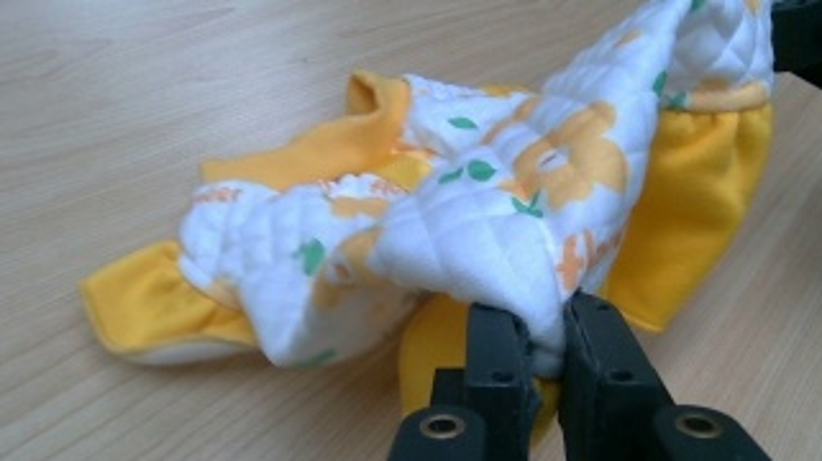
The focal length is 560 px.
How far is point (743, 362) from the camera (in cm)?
24.1
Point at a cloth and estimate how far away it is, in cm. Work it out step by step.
Pixel: (306, 234)
Edge pixels: (90, 313), (766, 147)
Size in the image = √((766 - 90)² + (313 - 147)²) = 696 px
True size ≈ 21.9 cm
Depth = focal length · true size / size in the image = 560 · 21.9 / 696 = 17.6 cm
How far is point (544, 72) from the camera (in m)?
0.351
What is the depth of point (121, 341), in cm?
18.1
